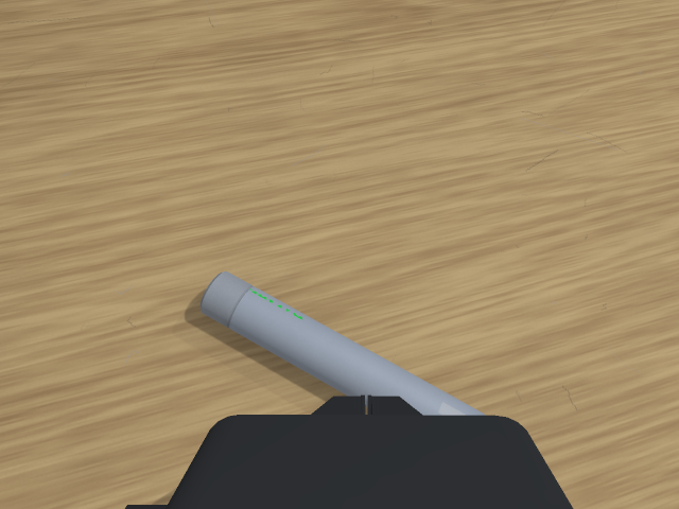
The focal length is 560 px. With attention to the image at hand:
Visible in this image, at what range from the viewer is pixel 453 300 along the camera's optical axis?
0.23 metres

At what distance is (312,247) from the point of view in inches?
9.20

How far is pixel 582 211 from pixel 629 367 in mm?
72

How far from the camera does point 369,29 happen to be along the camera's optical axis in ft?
0.97

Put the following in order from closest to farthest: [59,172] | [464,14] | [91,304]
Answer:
[91,304] → [59,172] → [464,14]

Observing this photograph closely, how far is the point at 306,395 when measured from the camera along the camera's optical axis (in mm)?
206

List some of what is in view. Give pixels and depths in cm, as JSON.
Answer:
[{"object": "marker", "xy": [319, 348], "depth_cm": 19.6}]

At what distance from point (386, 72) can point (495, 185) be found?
0.08 metres

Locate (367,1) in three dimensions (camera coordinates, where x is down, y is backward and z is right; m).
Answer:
(-0.137, -0.304, 0.015)

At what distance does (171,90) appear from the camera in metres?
0.26

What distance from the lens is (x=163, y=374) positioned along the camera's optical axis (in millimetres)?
205

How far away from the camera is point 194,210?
23.6cm

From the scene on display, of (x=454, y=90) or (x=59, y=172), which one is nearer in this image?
(x=59, y=172)

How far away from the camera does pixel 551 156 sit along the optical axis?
0.880ft

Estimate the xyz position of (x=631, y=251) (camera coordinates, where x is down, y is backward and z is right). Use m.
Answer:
(-0.001, -0.249, 0.130)

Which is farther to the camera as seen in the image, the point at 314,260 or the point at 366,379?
the point at 314,260

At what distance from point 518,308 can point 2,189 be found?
219 millimetres

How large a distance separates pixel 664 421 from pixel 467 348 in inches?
3.14
